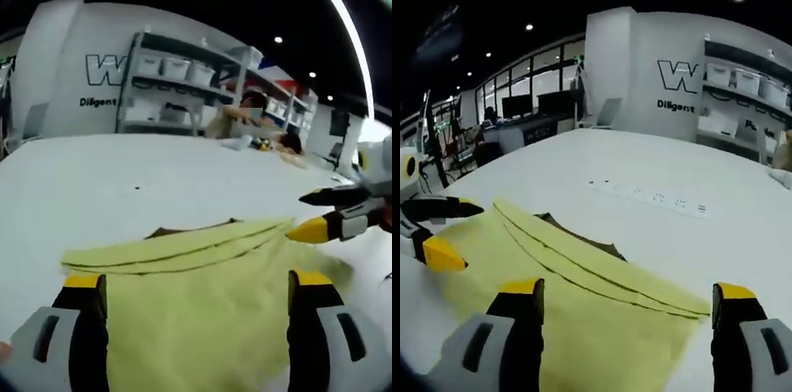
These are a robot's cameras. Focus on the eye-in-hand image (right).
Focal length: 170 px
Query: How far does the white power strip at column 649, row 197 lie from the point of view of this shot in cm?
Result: About 30.7 centimeters.
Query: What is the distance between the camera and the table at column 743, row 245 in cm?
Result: About 18.1 centimeters.
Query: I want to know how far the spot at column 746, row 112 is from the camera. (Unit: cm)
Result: About 142.9 centimeters.
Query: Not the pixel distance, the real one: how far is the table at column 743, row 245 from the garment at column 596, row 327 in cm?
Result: About 23.5 centimeters.
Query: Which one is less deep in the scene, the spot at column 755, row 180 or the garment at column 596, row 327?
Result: The garment at column 596, row 327.
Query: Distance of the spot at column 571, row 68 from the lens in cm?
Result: About 285.3 centimeters.
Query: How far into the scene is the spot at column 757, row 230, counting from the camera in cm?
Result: About 20.2 centimeters.
